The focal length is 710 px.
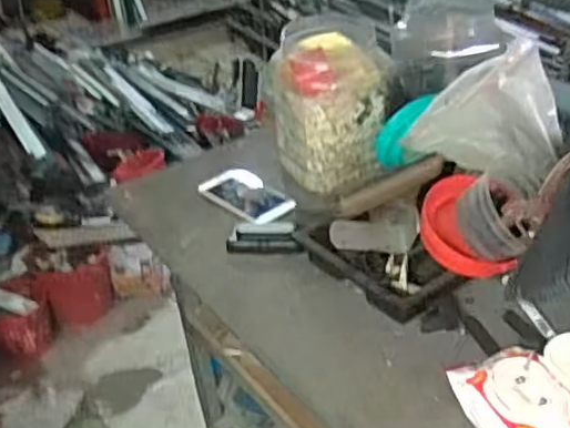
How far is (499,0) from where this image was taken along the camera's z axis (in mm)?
2601

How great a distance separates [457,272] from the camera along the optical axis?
83.1cm

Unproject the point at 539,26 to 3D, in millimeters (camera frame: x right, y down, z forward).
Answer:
(867, -640, 2364)

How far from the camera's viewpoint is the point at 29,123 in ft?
7.422

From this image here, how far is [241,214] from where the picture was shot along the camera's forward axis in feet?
3.443

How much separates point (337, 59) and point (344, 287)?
34.1cm

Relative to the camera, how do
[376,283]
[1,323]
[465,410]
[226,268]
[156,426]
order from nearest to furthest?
[465,410] < [376,283] < [226,268] < [156,426] < [1,323]

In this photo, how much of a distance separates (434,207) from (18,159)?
5.793ft

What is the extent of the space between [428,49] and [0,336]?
1710mm

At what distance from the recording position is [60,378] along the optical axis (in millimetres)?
2223

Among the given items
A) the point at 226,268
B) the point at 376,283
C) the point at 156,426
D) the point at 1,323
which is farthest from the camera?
the point at 1,323

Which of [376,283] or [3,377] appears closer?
[376,283]

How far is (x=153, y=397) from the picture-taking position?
212.5cm

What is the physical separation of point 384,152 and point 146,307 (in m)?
1.550

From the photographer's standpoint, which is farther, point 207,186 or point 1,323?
point 1,323

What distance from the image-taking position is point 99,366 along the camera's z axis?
2250mm

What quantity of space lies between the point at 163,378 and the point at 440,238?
4.958ft

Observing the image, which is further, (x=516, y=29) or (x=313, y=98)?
(x=516, y=29)

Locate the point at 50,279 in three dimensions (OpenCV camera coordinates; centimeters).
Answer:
(-77.0, 22.0, 240.5)

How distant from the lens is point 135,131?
259.2 centimetres

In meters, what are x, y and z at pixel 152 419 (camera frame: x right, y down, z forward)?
(-0.382, 0.597, 2.065)

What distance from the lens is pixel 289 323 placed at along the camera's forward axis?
0.860 m

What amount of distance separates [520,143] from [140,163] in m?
1.888
